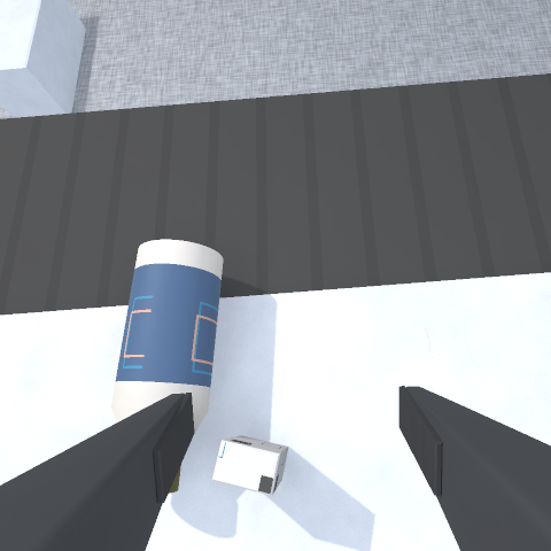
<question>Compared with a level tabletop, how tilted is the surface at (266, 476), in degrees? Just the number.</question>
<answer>1</answer>
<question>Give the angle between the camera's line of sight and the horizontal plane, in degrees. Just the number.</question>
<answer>70</answer>
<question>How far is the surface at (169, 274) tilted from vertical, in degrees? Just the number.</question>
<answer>81</answer>
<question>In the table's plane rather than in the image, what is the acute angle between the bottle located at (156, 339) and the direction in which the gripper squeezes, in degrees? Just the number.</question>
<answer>86</answer>
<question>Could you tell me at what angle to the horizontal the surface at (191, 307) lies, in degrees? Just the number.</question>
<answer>41</answer>
